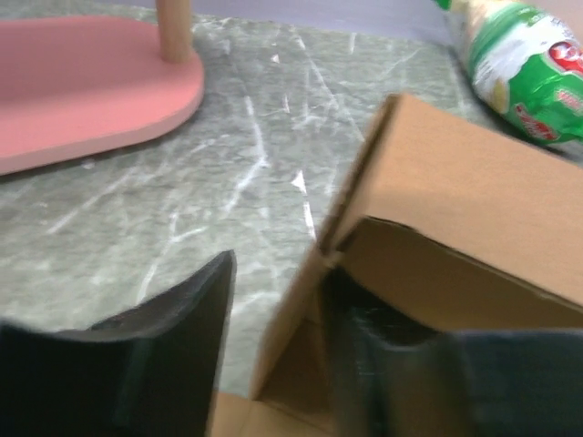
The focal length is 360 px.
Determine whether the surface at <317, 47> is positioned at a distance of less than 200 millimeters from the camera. no
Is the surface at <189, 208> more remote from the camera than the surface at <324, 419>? yes
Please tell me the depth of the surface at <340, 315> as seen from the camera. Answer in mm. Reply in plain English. It's roughly 98 millimeters from the lens.
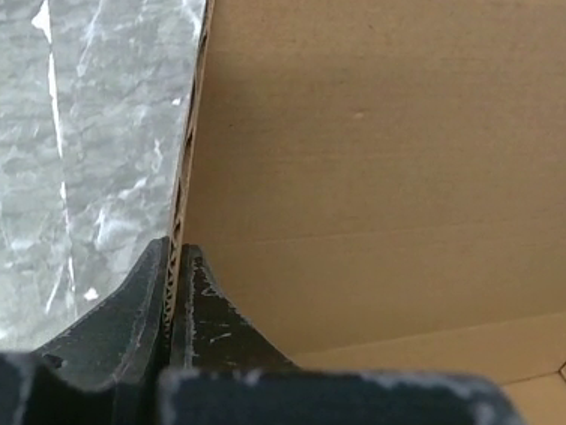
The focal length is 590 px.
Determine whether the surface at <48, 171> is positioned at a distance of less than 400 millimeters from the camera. yes
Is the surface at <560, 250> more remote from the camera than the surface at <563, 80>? yes
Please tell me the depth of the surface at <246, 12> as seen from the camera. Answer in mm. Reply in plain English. It's roughly 112 millimeters from the lens.
